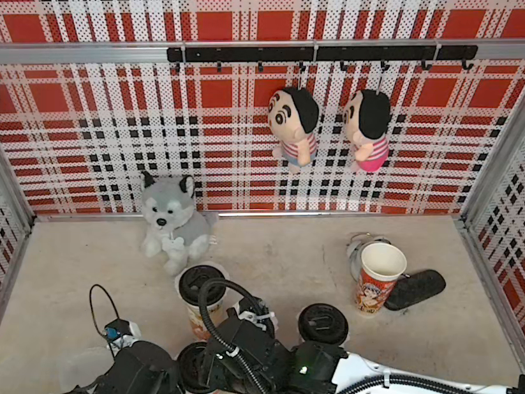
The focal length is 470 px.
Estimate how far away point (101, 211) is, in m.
1.29
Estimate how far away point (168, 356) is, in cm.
60.4
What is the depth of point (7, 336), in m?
1.01
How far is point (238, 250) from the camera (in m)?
1.17
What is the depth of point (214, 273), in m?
0.90
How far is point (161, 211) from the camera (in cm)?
101.3
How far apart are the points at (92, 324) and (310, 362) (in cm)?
31.8
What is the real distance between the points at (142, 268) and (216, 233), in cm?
20.9
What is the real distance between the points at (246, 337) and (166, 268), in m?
0.56
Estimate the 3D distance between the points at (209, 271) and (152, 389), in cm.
34.1
